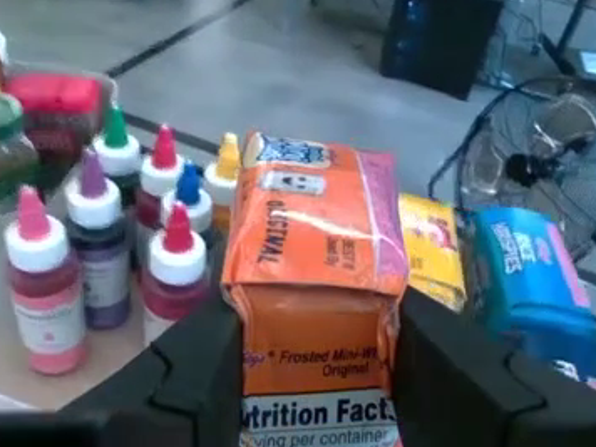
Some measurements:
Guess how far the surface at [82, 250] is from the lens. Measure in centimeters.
~29cm

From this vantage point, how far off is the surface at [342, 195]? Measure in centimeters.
~11cm

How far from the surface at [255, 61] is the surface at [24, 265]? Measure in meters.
~2.60m

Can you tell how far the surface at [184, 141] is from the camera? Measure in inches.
~81in

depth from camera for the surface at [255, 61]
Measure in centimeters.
~271cm

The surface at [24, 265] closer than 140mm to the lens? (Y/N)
N

